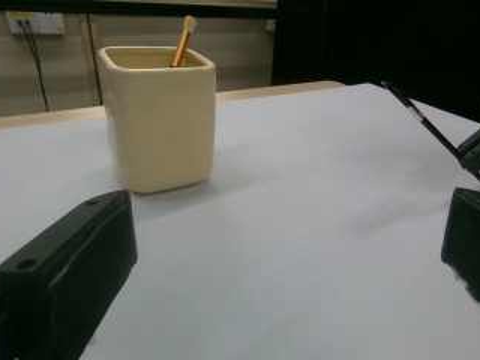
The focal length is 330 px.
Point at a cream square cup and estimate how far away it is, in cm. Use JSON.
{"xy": [158, 96], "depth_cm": 24.2}
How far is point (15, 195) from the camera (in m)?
0.272
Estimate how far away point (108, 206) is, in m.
0.077
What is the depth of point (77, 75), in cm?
134.9
